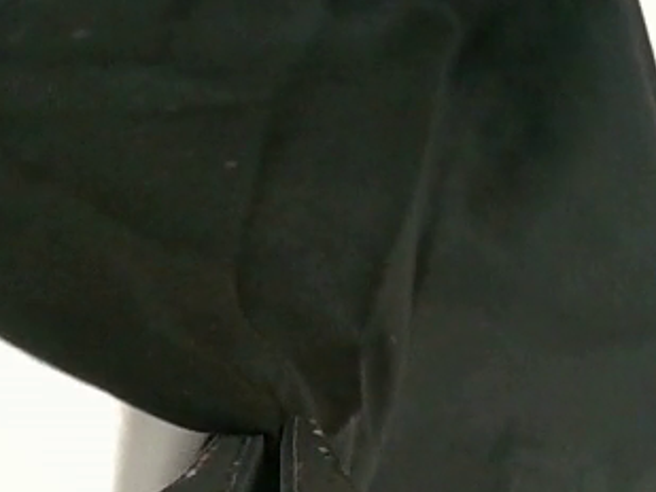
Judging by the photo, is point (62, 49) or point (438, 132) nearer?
point (62, 49)

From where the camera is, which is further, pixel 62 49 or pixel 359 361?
pixel 359 361

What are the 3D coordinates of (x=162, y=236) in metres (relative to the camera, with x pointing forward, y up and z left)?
(0.180, 0.002, 0.036)

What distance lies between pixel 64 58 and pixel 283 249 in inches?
2.43

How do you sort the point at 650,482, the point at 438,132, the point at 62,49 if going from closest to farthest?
1. the point at 62,49
2. the point at 438,132
3. the point at 650,482

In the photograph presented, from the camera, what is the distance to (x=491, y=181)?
0.213 meters

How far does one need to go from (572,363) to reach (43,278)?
15.1 cm

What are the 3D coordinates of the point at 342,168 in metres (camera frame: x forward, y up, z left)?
(0.194, 0.017, -0.003)

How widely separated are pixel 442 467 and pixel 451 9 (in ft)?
0.399

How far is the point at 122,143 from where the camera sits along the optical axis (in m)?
0.172

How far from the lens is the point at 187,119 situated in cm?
17.7

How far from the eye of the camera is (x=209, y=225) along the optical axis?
0.184 meters

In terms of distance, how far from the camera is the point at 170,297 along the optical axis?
0.184 m

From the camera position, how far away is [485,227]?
215mm

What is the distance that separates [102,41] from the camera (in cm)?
16.6

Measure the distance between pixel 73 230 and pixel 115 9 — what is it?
0.044 m

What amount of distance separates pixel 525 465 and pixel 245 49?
0.495 feet

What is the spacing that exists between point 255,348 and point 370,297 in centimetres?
3.2

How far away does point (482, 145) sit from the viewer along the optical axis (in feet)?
0.689

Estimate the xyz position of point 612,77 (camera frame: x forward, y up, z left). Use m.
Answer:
(0.215, 0.042, -0.072)

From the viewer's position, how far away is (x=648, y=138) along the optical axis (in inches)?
9.01

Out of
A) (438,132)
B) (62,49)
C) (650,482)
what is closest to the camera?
(62,49)
